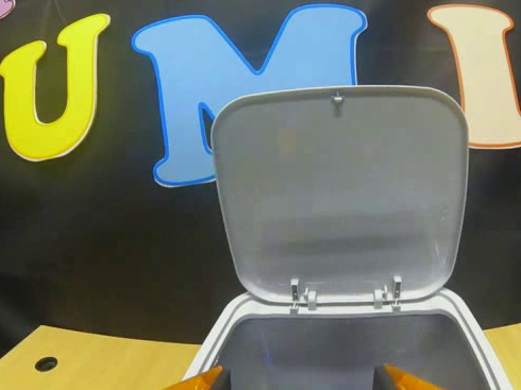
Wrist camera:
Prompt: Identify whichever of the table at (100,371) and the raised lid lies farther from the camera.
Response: the table

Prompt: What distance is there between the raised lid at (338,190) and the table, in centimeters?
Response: 58.5cm

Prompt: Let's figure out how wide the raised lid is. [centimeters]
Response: 19.9cm

